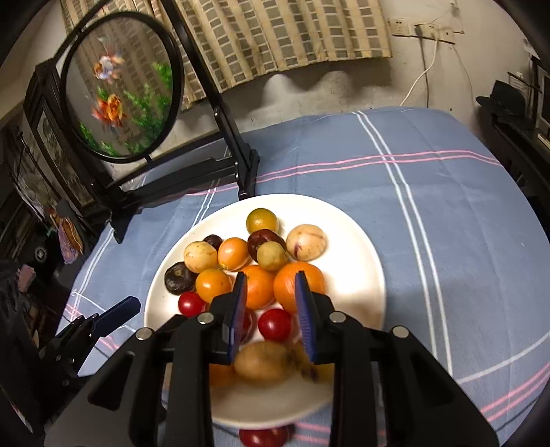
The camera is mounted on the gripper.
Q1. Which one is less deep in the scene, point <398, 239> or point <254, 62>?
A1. point <398, 239>

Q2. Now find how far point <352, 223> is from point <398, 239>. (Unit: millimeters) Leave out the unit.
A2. 55

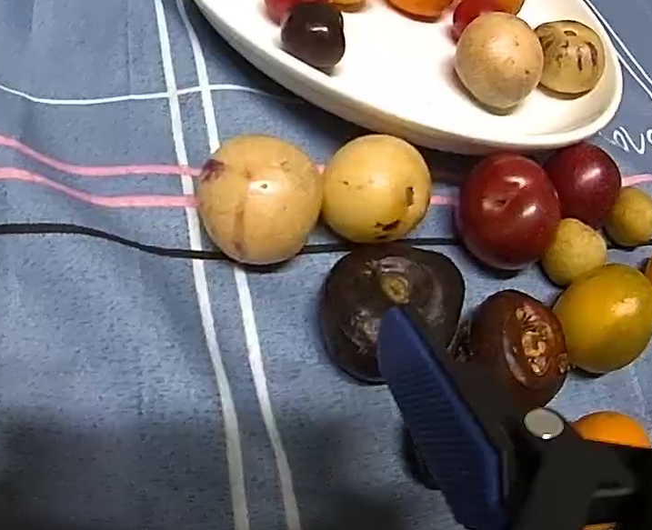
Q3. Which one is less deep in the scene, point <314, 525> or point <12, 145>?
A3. point <314, 525>

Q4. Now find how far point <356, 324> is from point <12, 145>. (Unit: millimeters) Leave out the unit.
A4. 130

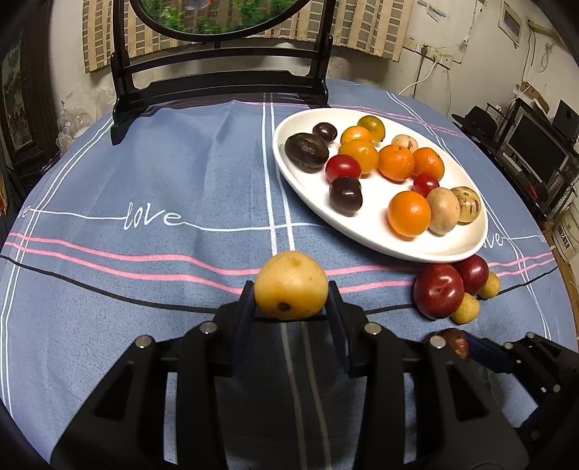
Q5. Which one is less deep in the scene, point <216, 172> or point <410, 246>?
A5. point <410, 246>

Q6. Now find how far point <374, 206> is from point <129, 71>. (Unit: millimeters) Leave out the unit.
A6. 418

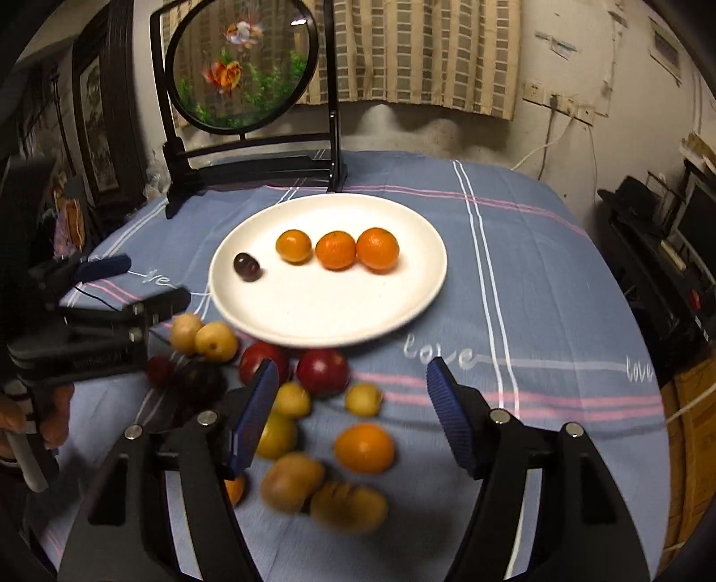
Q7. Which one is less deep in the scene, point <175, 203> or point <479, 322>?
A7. point <479, 322>

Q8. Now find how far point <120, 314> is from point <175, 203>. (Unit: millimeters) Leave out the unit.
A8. 470

